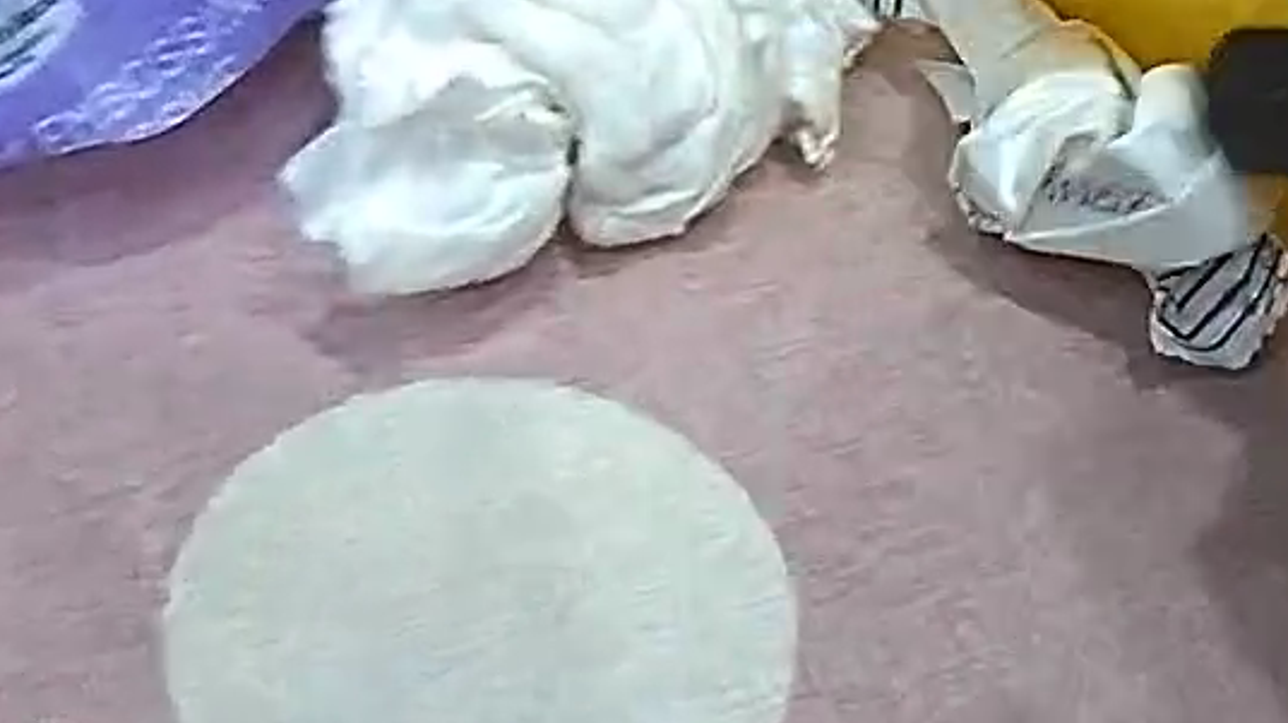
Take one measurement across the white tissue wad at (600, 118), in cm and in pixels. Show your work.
Real span ~ 5.9 cm
Endpoints: (323, 38), (755, 163)
Apparent span = sqrt((755 - 323)**2 + (163 - 38)**2) = 450 px
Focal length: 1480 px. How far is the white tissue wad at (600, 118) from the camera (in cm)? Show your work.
Distance = focal length * real span / apparent span = 1480 * 5.9 / 450 = 19.4 cm
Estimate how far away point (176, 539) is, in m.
0.164
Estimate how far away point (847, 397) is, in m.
0.187
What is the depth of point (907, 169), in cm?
21.7
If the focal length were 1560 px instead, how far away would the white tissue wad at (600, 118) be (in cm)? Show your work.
Distance = focal length * real span / apparent span = 1560 * 5.9 / 450 = 20.5 cm
